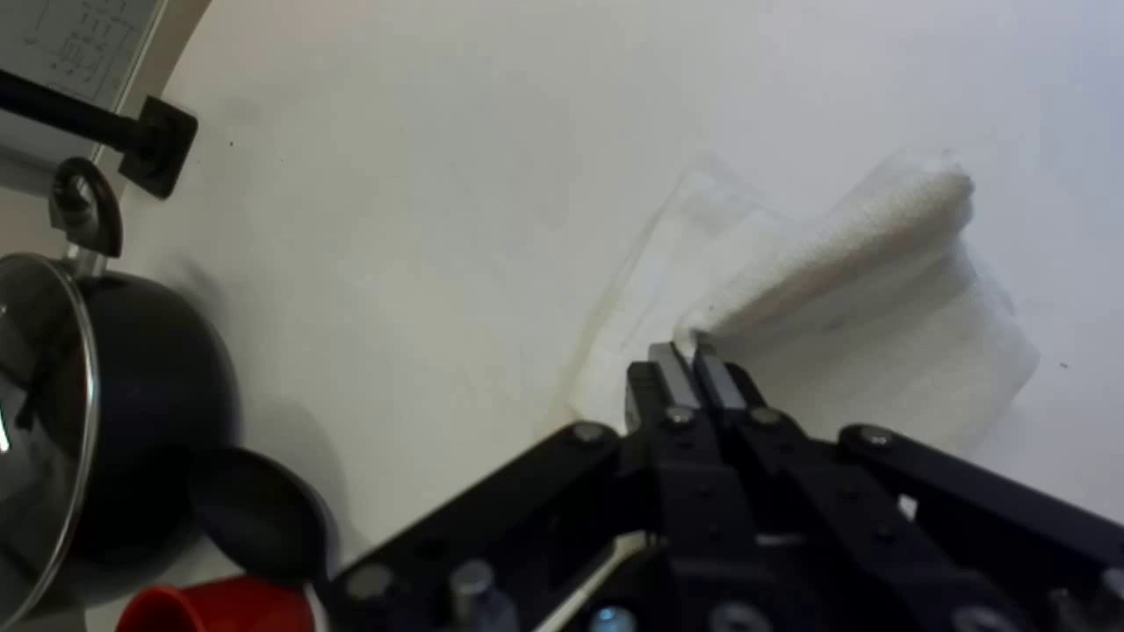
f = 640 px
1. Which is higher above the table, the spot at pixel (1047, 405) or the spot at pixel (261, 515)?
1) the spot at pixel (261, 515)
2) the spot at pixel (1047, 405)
1
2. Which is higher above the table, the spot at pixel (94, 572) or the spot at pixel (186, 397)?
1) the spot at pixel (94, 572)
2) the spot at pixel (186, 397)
1
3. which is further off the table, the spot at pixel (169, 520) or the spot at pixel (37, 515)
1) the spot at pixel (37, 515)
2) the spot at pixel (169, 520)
1
